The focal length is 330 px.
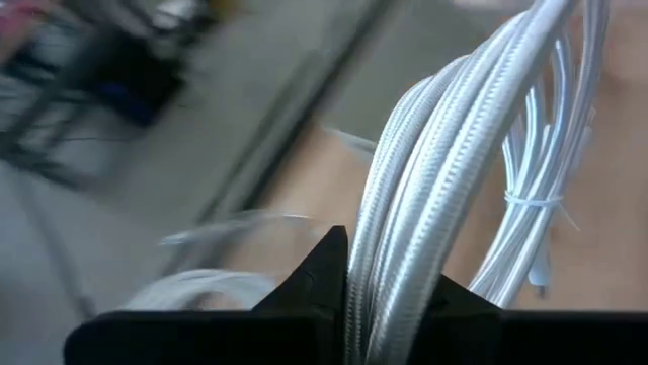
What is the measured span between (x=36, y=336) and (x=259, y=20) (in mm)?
2420

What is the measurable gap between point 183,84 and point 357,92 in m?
2.466

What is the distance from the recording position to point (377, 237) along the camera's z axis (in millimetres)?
78

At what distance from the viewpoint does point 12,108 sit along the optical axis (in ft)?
7.088

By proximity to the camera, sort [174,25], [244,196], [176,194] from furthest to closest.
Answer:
[174,25], [176,194], [244,196]

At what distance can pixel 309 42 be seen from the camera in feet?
6.689

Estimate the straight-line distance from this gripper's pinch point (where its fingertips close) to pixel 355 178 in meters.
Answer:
0.248

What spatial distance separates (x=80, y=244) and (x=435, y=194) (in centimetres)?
257.0

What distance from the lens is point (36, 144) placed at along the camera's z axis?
2.428 meters

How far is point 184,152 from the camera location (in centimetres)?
205.1

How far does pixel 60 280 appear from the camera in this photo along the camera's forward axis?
1970 mm

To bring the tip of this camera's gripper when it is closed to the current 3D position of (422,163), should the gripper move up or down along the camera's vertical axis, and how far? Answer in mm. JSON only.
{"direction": "up", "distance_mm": 24}

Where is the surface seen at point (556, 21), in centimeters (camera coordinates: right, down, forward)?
(5.1, -3.6, 7.2)

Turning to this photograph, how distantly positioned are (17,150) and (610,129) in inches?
124.21

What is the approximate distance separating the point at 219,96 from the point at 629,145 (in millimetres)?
2220

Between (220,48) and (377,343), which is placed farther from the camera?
(220,48)

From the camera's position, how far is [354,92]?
1.050ft

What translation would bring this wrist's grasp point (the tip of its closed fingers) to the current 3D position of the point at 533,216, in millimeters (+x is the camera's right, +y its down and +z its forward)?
(84, -5, 39)

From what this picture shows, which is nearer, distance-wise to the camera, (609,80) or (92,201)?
(609,80)

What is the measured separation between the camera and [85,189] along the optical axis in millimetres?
2361

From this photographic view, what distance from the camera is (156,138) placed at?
227.8 centimetres

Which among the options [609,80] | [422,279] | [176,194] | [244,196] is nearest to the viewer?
[422,279]

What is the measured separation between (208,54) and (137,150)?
2.938 feet

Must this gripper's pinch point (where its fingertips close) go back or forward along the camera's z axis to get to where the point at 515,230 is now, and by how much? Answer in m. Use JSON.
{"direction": "forward", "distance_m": 0.043}

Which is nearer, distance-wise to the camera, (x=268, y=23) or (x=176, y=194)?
(x=176, y=194)

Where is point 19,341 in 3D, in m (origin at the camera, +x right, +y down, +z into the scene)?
(-1.754, 0.889, 1.858)

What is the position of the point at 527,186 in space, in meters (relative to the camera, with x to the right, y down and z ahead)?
(0.091, 0.000, 0.149)
